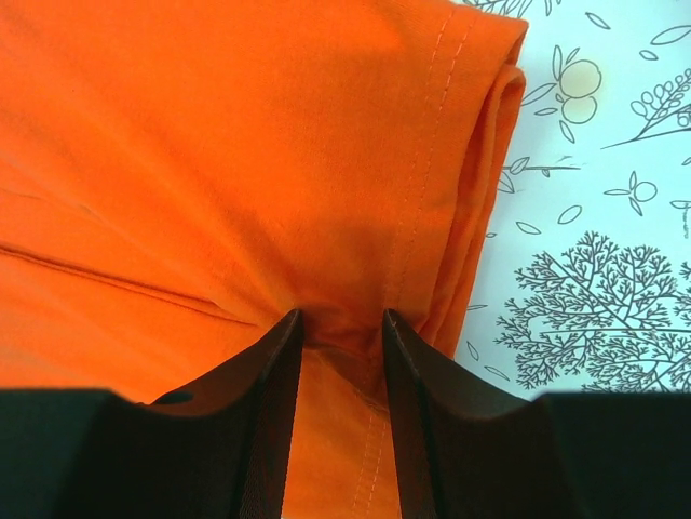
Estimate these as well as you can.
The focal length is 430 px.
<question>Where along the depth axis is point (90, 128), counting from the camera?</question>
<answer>roughly 15.5 centimeters</answer>
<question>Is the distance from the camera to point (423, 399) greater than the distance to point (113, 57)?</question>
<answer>no</answer>
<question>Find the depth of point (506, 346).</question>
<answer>roughly 14.6 centimeters</answer>
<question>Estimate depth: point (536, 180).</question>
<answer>roughly 12.5 centimeters</answer>
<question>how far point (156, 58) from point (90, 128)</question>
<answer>roughly 4.0 centimeters</answer>
